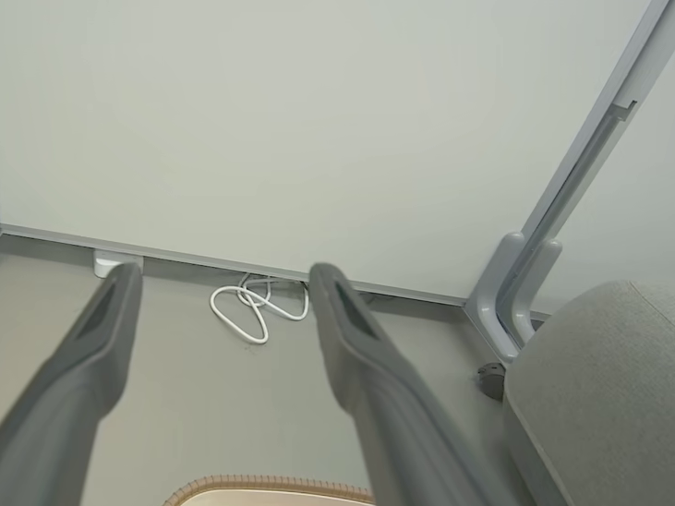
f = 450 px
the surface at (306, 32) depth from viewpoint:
65.6 cm
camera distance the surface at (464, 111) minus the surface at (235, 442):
14.4 cm
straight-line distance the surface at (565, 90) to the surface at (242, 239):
57.8 cm
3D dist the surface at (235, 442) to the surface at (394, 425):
62.6 cm
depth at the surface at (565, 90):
78.2 cm
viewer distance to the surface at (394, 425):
6.9 cm
